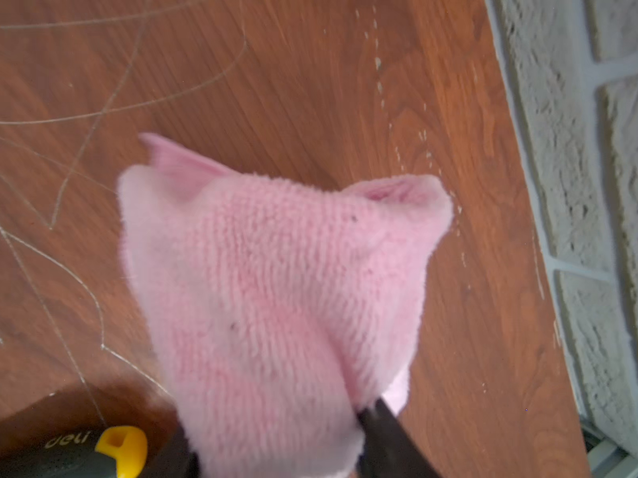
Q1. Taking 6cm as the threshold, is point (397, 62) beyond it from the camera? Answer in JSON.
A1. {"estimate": true}

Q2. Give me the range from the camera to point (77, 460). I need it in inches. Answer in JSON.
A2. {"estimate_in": 4.3}

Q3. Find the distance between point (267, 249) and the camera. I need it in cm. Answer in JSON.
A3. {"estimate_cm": 6.7}

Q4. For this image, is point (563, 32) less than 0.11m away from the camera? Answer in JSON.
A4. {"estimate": false}

